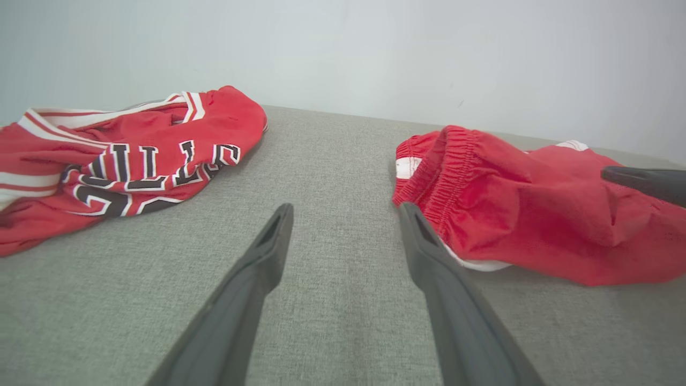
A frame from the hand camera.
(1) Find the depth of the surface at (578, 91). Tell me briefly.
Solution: Approximately 54.9 cm.
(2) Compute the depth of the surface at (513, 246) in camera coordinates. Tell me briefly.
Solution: 16.6 cm.
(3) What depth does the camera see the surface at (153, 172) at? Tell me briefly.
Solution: I'd estimate 21.2 cm.
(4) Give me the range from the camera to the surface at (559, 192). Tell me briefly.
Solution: Roughly 16.6 cm.
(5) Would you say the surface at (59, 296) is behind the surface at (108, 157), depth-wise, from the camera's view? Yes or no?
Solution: No.
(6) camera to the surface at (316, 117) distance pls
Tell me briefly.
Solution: It's 39.2 cm away.
